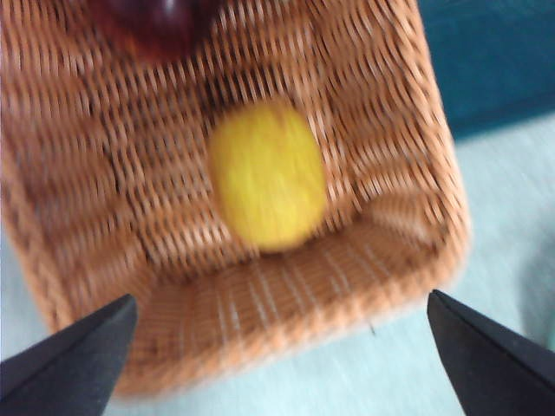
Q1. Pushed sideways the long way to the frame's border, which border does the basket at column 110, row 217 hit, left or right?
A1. right

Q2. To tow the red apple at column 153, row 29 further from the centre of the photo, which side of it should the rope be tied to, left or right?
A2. left

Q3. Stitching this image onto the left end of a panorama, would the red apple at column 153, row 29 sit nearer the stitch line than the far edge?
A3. no

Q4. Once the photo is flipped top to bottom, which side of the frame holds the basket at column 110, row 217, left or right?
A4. left

